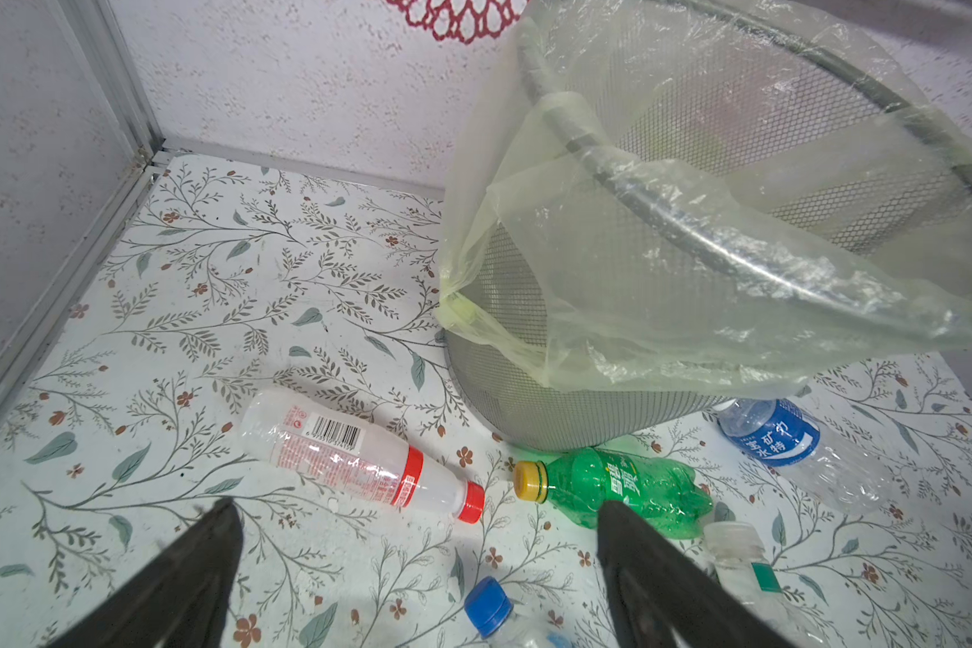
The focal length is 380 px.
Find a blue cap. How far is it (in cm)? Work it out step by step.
Position in the image: (487, 604)
Opposite edges: (469, 619), (504, 593)
Size in the image = √((504 − 469)² + (619 − 593)²) = 44 px
Physical size ≈ 3.0 cm
Distance from the camera = focal length × physical size / size in the image = 380 × 3.0 / 44 = 25.9 cm
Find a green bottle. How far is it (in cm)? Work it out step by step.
Position in the image: (592, 475)
Opposite edges: (513, 475), (711, 506)
Size in the image = √((711 − 513)² + (506 − 475)²) = 200 px
Physical size ≈ 17.2 cm
Distance from the camera = focal length × physical size / size in the image = 380 × 17.2 / 200 = 32.7 cm
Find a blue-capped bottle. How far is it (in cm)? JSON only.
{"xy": [771, 429], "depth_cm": 36.7}
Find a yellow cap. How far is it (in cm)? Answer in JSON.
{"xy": [528, 475], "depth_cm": 31.5}
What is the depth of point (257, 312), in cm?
39.5
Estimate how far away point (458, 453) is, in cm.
35.7
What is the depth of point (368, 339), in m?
0.400
